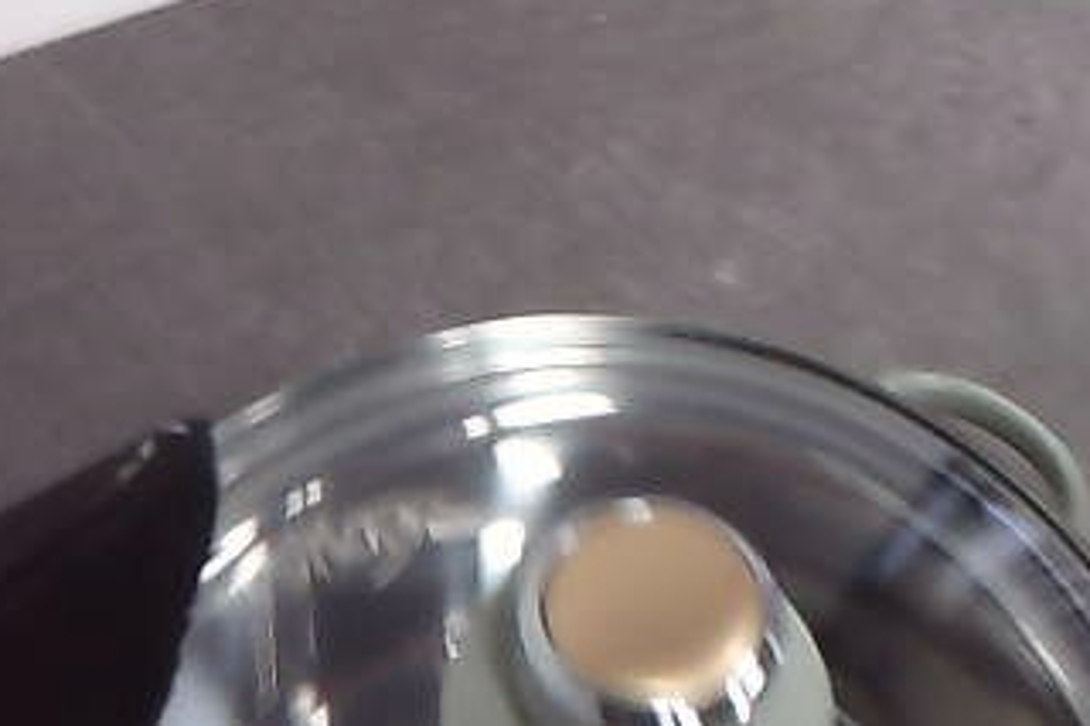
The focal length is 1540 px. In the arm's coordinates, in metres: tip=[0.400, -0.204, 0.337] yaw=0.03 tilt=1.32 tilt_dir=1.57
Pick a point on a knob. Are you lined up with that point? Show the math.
Knob: pixel (648, 676)
Where the gripper would land if it went straight down: below the image
Gap right in the image ~ -0.003 m
Gap up in the image ~ 0.073 m
Image right, in the arm's axes = (cos(yaw), sin(yaw)) = (cos(0.03), sin(0.03)) = (1.000, 0.030)
Image up, in the arm's axes = (-sin(yaw), cos(yaw)) = (-0.030, 1.000)
Move = gap right * image right + gap up * image up = -0.003 * (1.000, 0.030) + 0.073 * (-0.030, 1.000) = (-0.005, 0.073) m
Goal = tip + move = (0.400, -0.204) + (-0.005, 0.073) = (0.395, -0.131) m
Distance to move = sqrt((-0.005)**2 + 0.073**2) = 0.073 m
Lined up (within 0.02 m)? 0.073 >= 0.02, so no
